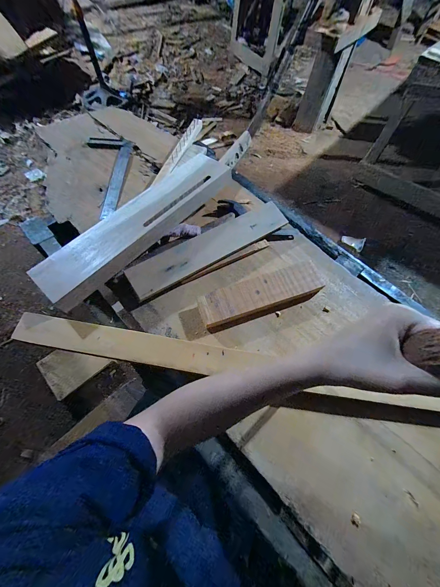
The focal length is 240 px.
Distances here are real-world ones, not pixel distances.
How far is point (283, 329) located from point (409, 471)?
0.28 metres

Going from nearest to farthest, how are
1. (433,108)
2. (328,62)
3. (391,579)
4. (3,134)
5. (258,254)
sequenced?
(391,579), (258,254), (433,108), (328,62), (3,134)

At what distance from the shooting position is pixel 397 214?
5.226 feet

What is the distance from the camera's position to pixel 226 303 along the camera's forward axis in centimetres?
45.1

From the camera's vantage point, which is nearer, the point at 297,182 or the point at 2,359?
the point at 2,359

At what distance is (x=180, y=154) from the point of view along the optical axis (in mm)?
655

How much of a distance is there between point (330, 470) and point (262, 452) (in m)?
0.10

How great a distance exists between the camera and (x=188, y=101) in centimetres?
219.3

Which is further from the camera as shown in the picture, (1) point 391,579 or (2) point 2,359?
(2) point 2,359

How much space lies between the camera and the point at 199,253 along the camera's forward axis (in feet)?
1.60

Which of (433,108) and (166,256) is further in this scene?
(433,108)

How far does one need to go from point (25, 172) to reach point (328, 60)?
2.17 metres

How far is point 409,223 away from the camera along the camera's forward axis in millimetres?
1562

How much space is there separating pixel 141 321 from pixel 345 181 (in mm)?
1846

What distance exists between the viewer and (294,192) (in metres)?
1.78

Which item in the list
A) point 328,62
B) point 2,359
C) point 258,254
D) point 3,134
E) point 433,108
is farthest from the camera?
point 3,134

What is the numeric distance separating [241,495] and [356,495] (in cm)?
16.7

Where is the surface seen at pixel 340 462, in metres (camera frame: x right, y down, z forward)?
(0.185, 0.258, 0.370)

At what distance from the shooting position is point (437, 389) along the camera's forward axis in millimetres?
176

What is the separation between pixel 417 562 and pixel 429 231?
173.5cm

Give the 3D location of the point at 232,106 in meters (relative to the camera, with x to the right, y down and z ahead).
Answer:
(0.103, -1.590, 2.063)

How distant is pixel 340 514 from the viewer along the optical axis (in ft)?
1.11

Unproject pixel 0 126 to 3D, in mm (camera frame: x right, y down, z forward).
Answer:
(-1701, -1295, 1880)
